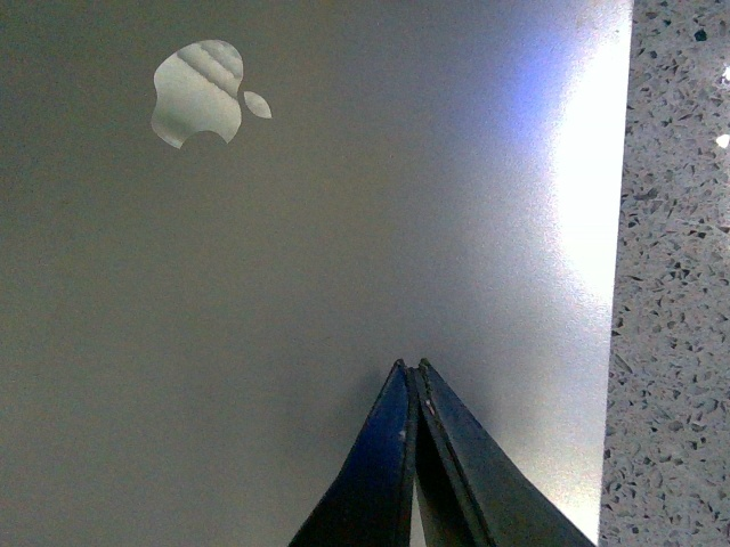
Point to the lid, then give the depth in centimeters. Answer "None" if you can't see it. (342, 250), 11 cm
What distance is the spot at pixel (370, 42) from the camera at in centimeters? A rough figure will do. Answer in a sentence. Seen from the camera, the spot at pixel (370, 42) lies at a depth of 10 cm.
